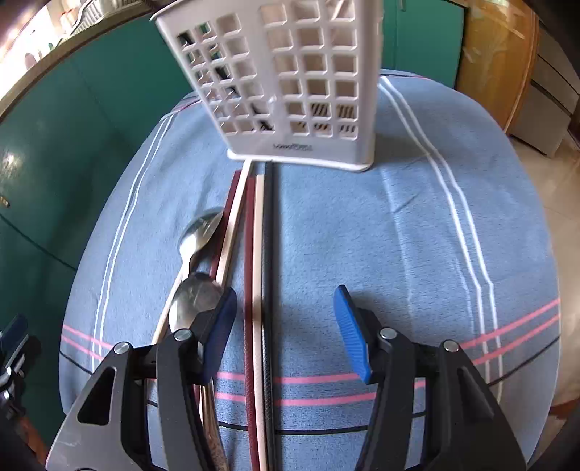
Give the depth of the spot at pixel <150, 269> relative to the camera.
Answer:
Close to 157 mm.
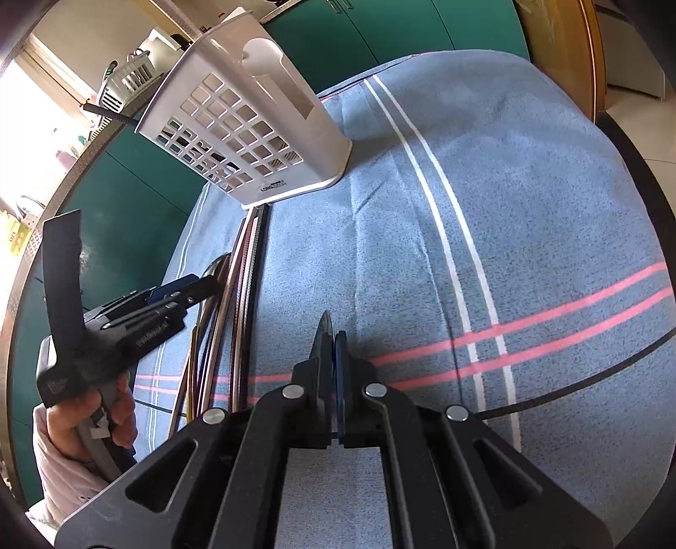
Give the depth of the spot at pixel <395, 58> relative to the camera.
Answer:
Close to 966 mm.
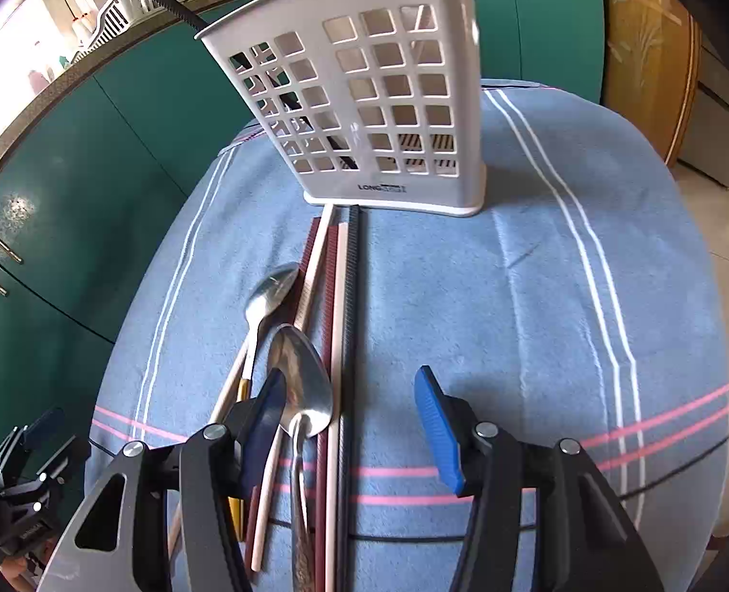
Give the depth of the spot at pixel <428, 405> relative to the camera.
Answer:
Close to 100 mm.
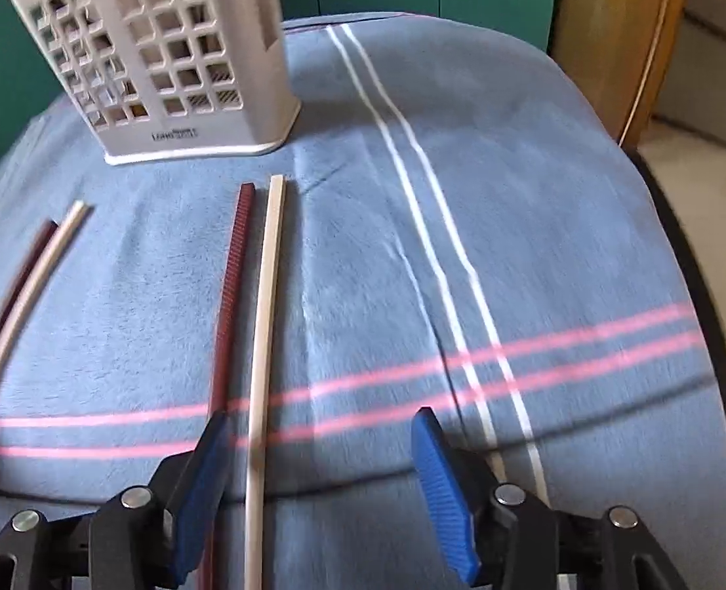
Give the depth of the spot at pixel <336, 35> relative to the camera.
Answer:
Close to 290 mm.
